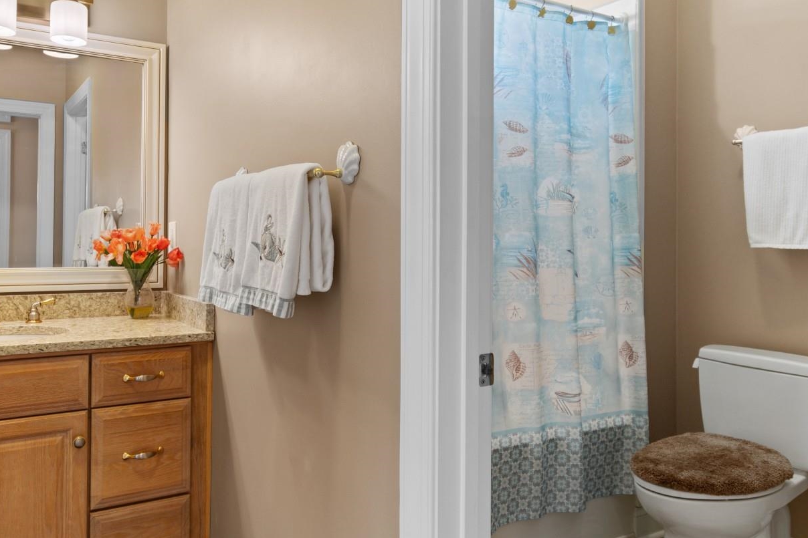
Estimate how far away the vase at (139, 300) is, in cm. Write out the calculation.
Endpoints: (145, 281), (145, 318)
Actual span ≈ 13.7 cm
Span in pixels = 318 - 281 = 37 px
Focal length ≈ 630 px
Depth = focal length · actual span / span in pixels = 630 · 13.7 / 37 = 233.3 cm
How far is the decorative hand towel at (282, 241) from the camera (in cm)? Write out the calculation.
Endpoints: (288, 164), (287, 318)
Actual span ≈ 32.9 cm
Span in pixels = √((288 - 287)² + (318 - 164)²) = 154 px
Depth = focal length · actual span / span in pixels = 630 · 32.9 / 154 = 134.6 cm
